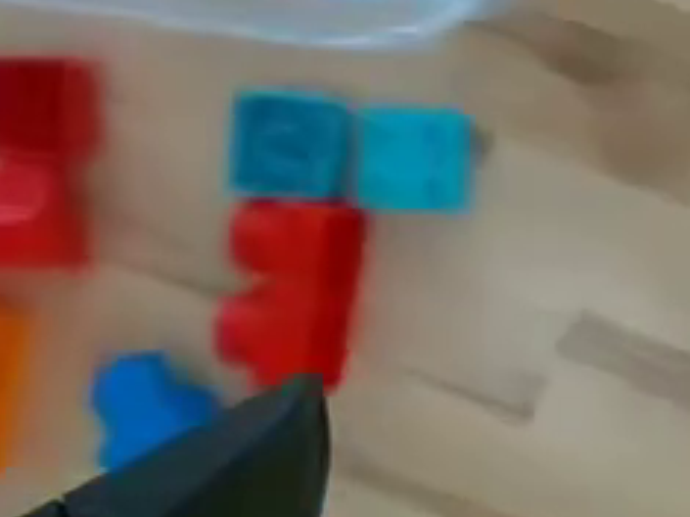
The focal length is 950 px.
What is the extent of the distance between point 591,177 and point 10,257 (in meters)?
0.189

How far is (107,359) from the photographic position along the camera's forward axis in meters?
0.369

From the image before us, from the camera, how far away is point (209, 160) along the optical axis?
0.349 metres

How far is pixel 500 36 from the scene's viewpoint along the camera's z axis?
1.023ft

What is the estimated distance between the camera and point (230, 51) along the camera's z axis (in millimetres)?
343

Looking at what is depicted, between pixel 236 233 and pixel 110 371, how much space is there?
0.065 meters

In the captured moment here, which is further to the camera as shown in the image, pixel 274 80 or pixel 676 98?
pixel 274 80

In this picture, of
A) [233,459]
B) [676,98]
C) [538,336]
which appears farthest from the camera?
[538,336]

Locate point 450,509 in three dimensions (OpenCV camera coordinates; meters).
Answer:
(0.037, 0.087, 0.333)

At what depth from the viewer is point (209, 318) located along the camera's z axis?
1.164 ft

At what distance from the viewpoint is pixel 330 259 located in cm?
31.1

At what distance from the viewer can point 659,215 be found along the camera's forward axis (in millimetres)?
300

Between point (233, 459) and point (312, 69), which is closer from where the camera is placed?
point (233, 459)

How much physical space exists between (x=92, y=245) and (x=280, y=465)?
11.18 inches

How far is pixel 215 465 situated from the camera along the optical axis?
85 mm

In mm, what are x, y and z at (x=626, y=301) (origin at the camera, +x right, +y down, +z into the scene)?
(93, 14, 306)

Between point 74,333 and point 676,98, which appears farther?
point 74,333

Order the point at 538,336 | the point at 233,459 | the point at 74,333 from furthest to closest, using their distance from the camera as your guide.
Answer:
1. the point at 74,333
2. the point at 538,336
3. the point at 233,459

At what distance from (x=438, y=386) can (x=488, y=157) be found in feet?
0.262

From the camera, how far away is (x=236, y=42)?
342mm

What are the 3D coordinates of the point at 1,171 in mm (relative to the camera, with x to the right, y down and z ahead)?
(-108, -28, 347)

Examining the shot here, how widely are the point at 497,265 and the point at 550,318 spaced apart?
0.082 feet

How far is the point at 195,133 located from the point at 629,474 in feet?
0.619
